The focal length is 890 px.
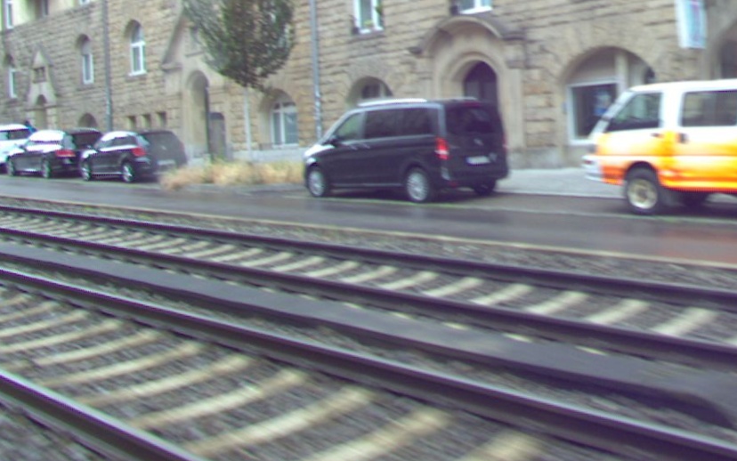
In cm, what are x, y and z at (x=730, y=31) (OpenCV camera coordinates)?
(708, -377, 1632)

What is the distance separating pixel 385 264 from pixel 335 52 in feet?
55.2

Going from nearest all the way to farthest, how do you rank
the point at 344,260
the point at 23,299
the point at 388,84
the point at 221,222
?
the point at 23,299 → the point at 344,260 → the point at 221,222 → the point at 388,84

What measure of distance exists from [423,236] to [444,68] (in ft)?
41.0

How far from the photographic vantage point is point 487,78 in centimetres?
2212

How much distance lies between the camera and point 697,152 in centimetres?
1195

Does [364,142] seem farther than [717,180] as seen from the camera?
Yes

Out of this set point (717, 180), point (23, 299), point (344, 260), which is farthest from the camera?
point (717, 180)

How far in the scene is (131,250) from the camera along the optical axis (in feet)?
37.8

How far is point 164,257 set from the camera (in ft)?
36.4

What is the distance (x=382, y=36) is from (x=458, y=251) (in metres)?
15.2

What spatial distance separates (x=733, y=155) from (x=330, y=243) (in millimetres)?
5561

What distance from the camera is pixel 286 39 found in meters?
22.9

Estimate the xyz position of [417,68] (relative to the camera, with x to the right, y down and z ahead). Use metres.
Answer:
(1.29, -4.06, 22.91)

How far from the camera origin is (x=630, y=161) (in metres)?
12.9

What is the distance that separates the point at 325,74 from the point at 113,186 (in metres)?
6.48

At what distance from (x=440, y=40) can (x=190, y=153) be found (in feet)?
43.8

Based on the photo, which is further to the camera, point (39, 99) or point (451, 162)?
point (39, 99)

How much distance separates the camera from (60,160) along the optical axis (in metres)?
29.4

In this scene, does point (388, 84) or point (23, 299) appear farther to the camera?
point (388, 84)

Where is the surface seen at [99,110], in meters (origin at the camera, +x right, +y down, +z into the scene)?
(-10.65, -4.82, 38.49)

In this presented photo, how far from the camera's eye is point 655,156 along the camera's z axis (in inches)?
493

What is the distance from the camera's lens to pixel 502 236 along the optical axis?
37.7ft
